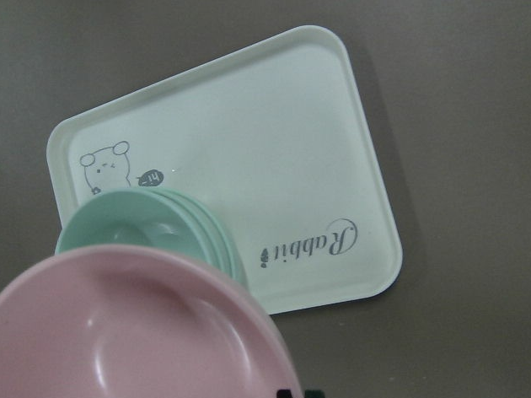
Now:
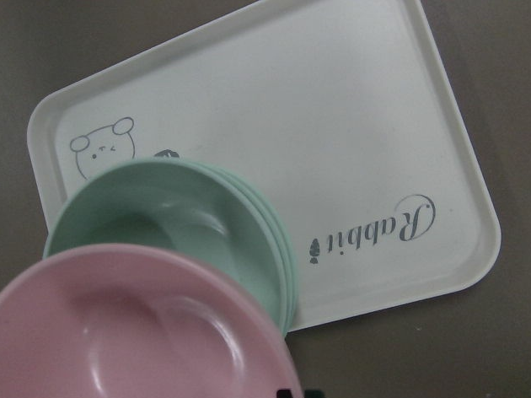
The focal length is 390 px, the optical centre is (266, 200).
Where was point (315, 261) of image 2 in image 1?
[264, 266]
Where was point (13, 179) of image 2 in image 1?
[36, 185]
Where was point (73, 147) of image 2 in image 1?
[82, 162]
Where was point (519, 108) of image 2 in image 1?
[428, 154]
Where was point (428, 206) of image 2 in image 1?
[352, 228]
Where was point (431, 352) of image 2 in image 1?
[348, 342]
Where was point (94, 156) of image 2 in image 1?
[98, 170]
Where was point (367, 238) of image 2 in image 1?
[305, 250]
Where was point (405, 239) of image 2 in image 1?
[333, 253]
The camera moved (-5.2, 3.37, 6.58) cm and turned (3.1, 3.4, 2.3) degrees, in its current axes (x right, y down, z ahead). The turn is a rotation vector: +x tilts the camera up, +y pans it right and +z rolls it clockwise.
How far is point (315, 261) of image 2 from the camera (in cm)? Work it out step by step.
In image 1: (264, 266)
Lens distortion: small
Corrected for the turn = (264, 266) rotated by (-3.1, -3.4, -2.3) degrees = (244, 289)
Parallax in x = 244 - 315 = -71 px
Pixels from centre = 244 - 266 = -22 px
Depth = (focal length * move right - pixels from centre * move ahead) / parallax = (390 * (-5.2) - (-22) * 6.58) / (-71) = (-2028 - (-144.76)) / (-71) = -1883.24 / (-71) = 26.5 cm
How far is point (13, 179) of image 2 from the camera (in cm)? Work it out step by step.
In image 1: (36, 185)
Lens distortion: small
Corrected for the turn = (36, 185) rotated by (-3.1, -3.4, -2.3) degrees = (4, 216)
Parallax in y = 216 - 179 = 37 px
Pixels from centre = 216 - 200 = 16 px
Depth = (focal length * move down - pixels from centre * move ahead) / parallax = (390 * 3.37 - 16 * 6.58) / 37 = (1314.3 - 105.28) / 37 = 1209.02 / 37 = 32.7 cm
